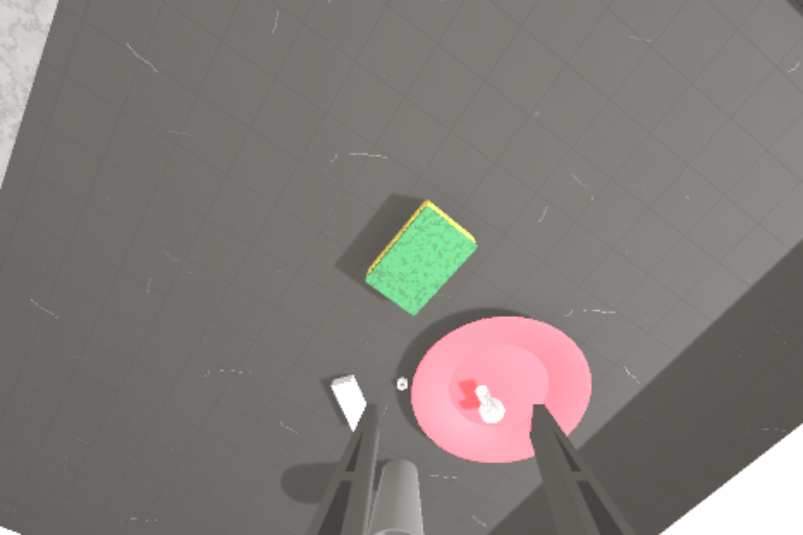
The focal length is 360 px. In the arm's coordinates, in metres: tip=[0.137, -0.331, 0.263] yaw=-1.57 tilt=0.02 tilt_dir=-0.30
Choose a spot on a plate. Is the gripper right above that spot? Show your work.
Plate: pixel (511, 379)
Going straight down, the gripper lands at: (433, 225)
Offset right in the image ≈ 0.103 m
Offset up in the image ≈ -0.213 m
Image right, in the arm's axes = (cos(yaw), sin(yaw)) = (cos(-1.57), sin(-1.57)) = (0.001, -1.000)
Image up, in the arm's axes = (-sin(yaw), cos(yaw)) = (1.000, 0.001)
Move = offset right × image right + offset up × image up = 0.103 × (0.001, -1.000) + (-0.213) × (1.000, 0.001) = (-0.213, -0.103) m
New position = tip + move = (0.137, -0.331) + (-0.213, -0.103) = (-0.076, -0.434) m
Length of the move = √((-0.213)² + (-0.103)²) = 0.237 m
Lined up (within 0.02 m)? 0.237 ≥ 0.02, so no
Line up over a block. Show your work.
Block: pixel (349, 398)
Going straight down, the gripper lands at: (433, 225)
Offset right in the image ≈ -0.104 m
Offset up in the image ≈ -0.232 m
Image right, in the arm's axes = (cos(yaw), sin(yaw)) = (cos(-1.57), sin(-1.57)) = (0.001, -1.000)
Image up, in the arm's axes = (-sin(yaw), cos(yaw)) = (1.000, 0.001)
Move = offset right × image right + offset up × image up = -0.104 × (0.001, -1.000) + (-0.232) × (1.000, 0.001) = (-0.232, 0.104) m
New position = tip + move = (0.137, -0.331) + (-0.232, 0.104) = (-0.095, -0.227) m
Length of the move = √((-0.232)² + 0.104²) = 0.254 m
Lined up to begin with (within 0.02 m)? 0.254 ≥ 0.02, so no
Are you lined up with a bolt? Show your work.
Bolt: pixel (489, 406)
Going straight down, the gripper lands at: (433, 225)
Offset right in the image ≈ 0.071 m
Offset up in the image ≈ -0.236 m
Image right, in the arm's axes = (cos(yaw), sin(yaw)) = (cos(-1.57), sin(-1.57)) = (0.001, -1.000)
Image up, in the arm's axes = (-sin(yaw), cos(yaw)) = (1.000, 0.001)
Move = offset right × image right + offset up × image up = 0.071 × (0.001, -1.000) + (-0.236) × (1.000, 0.001) = (-0.236, -0.071) m
New position = tip + move = (0.137, -0.331) + (-0.236, -0.071) = (-0.099, -0.402) m
Length of the move = √((-0.236)² + (-0.071)²) = 0.246 m
Lined up (within 0.02 m)? 0.246 ≥ 0.02, so no
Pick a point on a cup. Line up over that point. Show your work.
Cup: pixel (396, 516)
Going straight down, the gripper lands at: (433, 225)
Offset right in the image ≈ -0.043 m
Offset up in the image ≈ -0.343 m
Image right, in the arm's axes = (cos(yaw), sin(yaw)) = (cos(-1.57), sin(-1.57)) = (0.001, -1.000)
Image up, in the arm's axes = (-sin(yaw), cos(yaw)) = (1.000, 0.001)
Move = offset right × image right + offset up × image up = -0.043 × (0.001, -1.000) + (-0.343) × (1.000, 0.001) = (-0.343, 0.043) m
New position = tip + move = (0.137, -0.331) + (-0.343, 0.043) = (-0.206, -0.288) m
Length of the move = √((-0.343)² + 0.043²) = 0.346 m
Lined up to begin with (within 0.02 m)? 0.346 ≥ 0.02, so no
